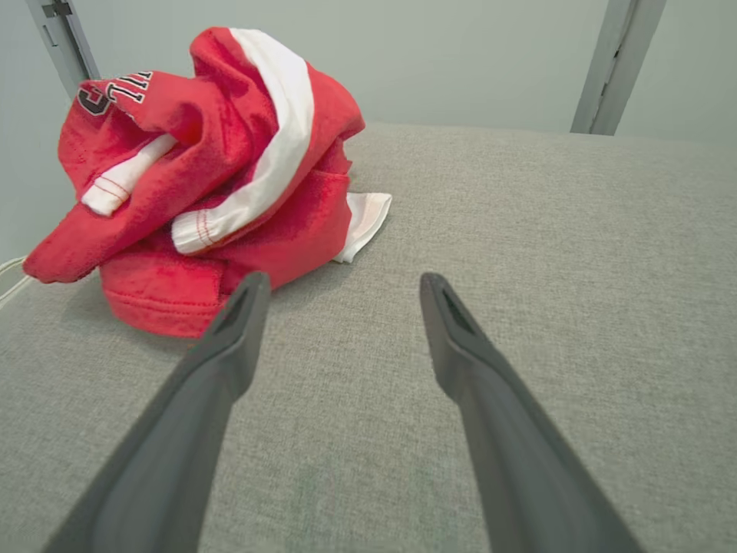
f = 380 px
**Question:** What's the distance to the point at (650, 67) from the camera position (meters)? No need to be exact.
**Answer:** 0.60 m

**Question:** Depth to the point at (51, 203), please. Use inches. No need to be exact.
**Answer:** 24 in

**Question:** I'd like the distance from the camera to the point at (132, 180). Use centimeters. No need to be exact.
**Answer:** 18 cm

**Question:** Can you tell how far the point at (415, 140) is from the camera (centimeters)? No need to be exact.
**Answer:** 39 cm

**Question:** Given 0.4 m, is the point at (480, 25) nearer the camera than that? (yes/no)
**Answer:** no

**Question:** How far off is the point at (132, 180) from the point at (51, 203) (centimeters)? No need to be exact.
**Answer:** 64 cm

